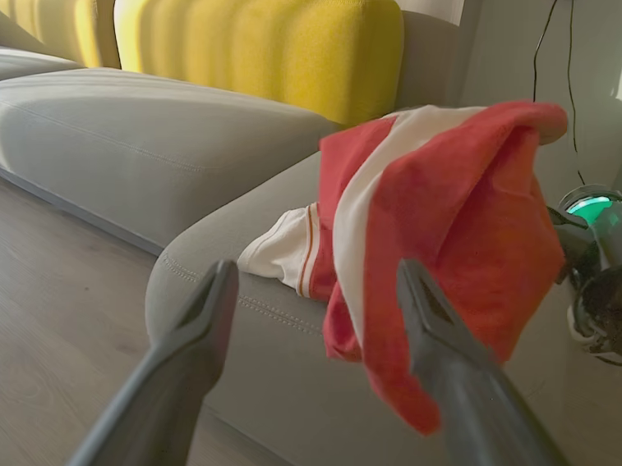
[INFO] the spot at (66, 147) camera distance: 1052 mm
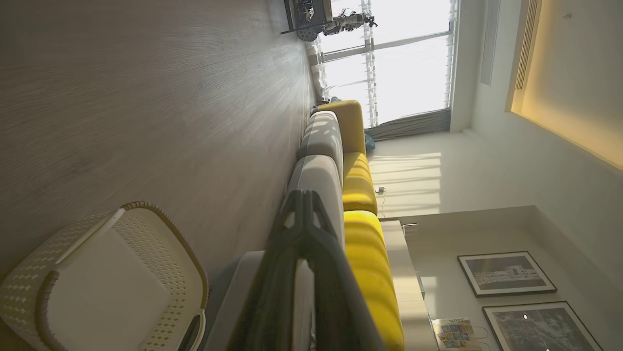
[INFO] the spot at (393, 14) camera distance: 3481 mm
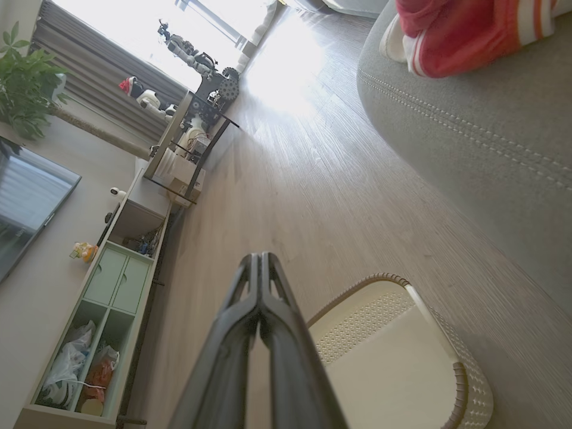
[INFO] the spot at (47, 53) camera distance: 3066 mm
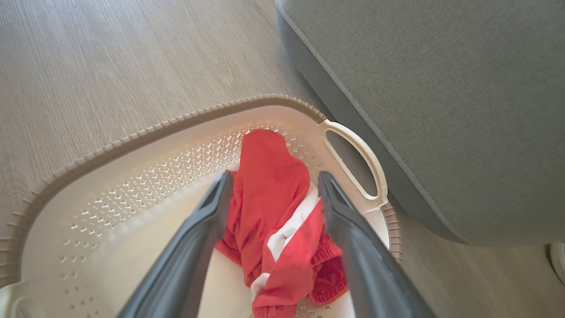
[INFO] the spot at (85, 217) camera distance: 172 mm
